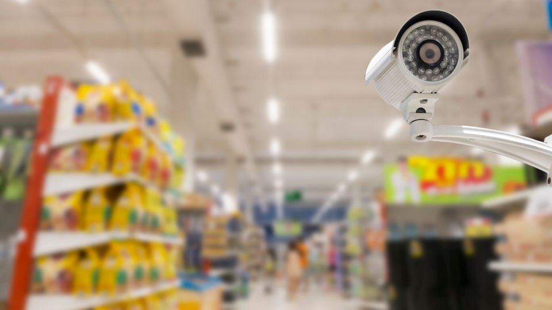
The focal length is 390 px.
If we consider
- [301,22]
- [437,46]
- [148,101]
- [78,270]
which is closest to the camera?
[437,46]

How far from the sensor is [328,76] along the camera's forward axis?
884 cm

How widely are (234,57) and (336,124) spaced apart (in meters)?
4.52

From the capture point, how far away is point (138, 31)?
7445 mm

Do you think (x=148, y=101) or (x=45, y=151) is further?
(x=148, y=101)

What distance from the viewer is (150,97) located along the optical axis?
1069 centimetres

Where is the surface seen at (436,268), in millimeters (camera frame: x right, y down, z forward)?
(1592, 1135, 3863)

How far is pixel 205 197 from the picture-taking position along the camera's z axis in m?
6.59

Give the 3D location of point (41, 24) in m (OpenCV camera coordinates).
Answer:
(-4.43, -2.46, 7.34)

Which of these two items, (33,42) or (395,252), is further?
(33,42)

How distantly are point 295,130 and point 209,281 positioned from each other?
25.1 feet

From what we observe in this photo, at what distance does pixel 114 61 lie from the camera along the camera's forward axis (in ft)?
28.4

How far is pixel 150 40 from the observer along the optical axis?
7.60 meters

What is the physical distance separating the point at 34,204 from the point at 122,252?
52 cm

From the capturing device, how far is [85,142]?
7.20ft

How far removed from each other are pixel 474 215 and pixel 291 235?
18.9 m

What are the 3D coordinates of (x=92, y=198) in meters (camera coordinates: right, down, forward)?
(-1.00, 0.24, 2.12)

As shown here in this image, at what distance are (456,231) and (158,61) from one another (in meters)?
6.76

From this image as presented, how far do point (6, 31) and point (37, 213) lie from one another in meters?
7.31

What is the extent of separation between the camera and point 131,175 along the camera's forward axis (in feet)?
7.23

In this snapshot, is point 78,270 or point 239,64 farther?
point 239,64

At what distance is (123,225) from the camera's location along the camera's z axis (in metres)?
2.18

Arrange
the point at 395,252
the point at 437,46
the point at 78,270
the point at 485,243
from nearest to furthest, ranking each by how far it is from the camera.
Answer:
the point at 437,46, the point at 78,270, the point at 485,243, the point at 395,252
